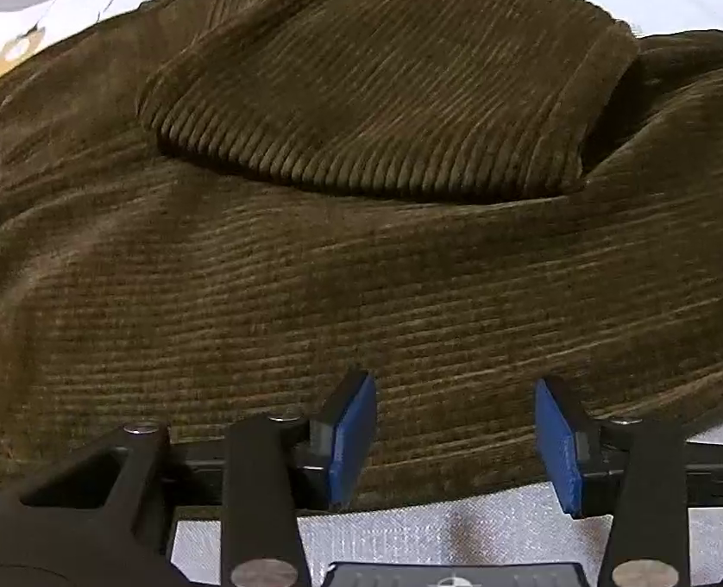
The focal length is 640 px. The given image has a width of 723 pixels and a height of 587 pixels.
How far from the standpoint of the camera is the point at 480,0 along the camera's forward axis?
35.0 cm

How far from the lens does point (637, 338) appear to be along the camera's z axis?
0.246 meters

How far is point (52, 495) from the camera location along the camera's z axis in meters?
0.079

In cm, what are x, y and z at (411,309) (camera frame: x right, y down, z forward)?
(2.1, 0.7, 28.1)

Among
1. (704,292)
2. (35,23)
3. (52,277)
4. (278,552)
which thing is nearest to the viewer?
(278,552)

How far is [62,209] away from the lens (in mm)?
368

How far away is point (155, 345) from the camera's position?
0.987 ft

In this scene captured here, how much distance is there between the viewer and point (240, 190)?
0.351 metres

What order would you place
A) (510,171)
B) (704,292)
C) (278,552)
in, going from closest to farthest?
(278,552), (704,292), (510,171)

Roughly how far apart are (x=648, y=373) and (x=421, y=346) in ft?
0.308

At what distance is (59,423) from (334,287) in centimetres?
14.9

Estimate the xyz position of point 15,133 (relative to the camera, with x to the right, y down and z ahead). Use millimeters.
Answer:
(-270, -115, 437)

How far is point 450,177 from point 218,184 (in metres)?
0.135

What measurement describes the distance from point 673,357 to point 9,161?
44.5cm

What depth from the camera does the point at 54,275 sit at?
33.1 cm

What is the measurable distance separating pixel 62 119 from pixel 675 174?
0.414m

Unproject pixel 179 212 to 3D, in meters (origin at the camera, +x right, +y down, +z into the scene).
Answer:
(-0.101, -0.043, 0.348)

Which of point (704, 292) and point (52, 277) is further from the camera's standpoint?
point (52, 277)

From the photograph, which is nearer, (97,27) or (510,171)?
(510,171)

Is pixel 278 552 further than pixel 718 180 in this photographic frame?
No

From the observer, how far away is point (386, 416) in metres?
0.252

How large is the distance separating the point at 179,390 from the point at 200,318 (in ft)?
0.129

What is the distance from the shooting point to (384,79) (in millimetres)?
347
